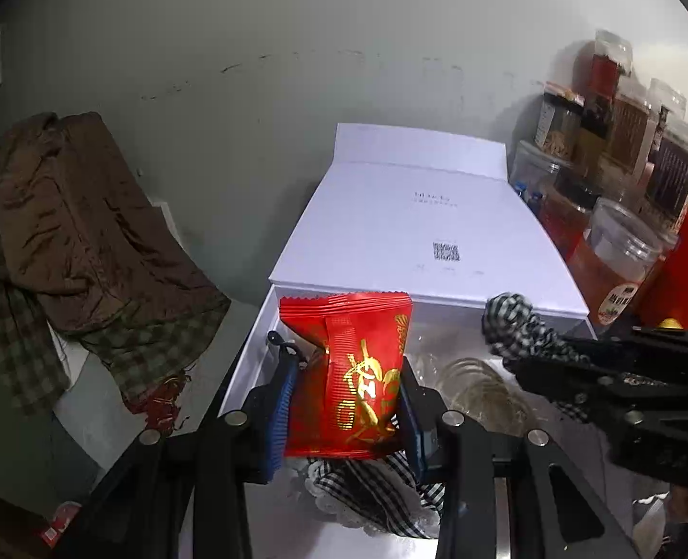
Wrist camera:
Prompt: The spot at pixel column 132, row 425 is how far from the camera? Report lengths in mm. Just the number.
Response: 386

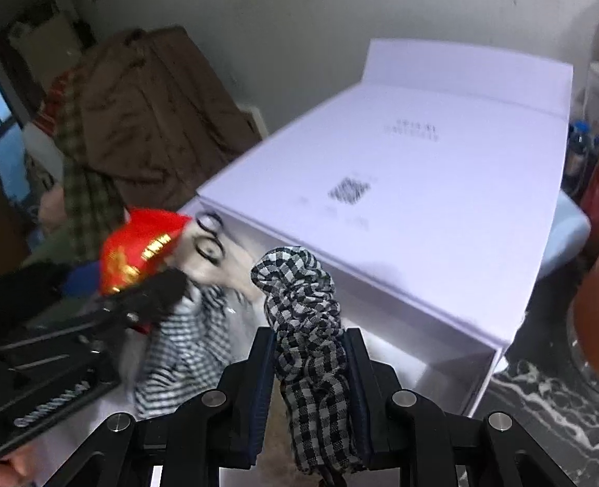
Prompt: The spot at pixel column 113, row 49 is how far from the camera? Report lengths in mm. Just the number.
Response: 518

